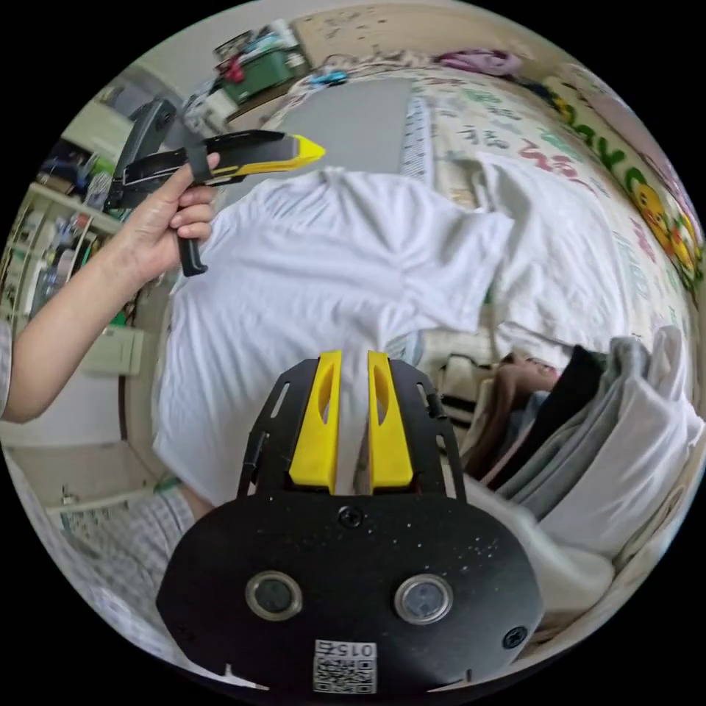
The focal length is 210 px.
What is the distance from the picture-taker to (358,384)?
0.238 meters

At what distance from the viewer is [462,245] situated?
0.228 meters

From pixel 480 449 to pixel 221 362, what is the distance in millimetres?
358

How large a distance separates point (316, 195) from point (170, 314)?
1.365 ft

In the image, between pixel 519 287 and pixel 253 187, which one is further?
pixel 253 187

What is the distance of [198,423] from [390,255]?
410 mm

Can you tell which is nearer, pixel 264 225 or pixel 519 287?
pixel 519 287

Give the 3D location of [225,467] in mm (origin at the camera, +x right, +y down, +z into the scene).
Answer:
(-209, 183, 275)

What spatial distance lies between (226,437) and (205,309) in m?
0.224

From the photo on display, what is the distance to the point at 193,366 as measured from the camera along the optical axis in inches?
12.10

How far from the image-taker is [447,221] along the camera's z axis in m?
0.235

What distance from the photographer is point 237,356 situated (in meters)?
0.276

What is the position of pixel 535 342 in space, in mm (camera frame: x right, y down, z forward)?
(208, -16, 179)

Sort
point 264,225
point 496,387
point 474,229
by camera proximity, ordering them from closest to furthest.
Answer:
point 496,387 → point 474,229 → point 264,225

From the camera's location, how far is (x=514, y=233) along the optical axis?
18.5 cm

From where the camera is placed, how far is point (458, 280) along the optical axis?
0.226 meters

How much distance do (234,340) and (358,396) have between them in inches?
7.86

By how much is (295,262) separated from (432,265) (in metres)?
0.186

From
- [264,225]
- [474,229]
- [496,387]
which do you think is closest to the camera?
[496,387]

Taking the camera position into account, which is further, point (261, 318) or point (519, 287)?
point (261, 318)

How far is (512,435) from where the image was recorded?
0.490ft

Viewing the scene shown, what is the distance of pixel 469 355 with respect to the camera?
0.694 ft

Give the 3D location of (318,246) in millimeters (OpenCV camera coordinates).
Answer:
(-48, -155, 268)
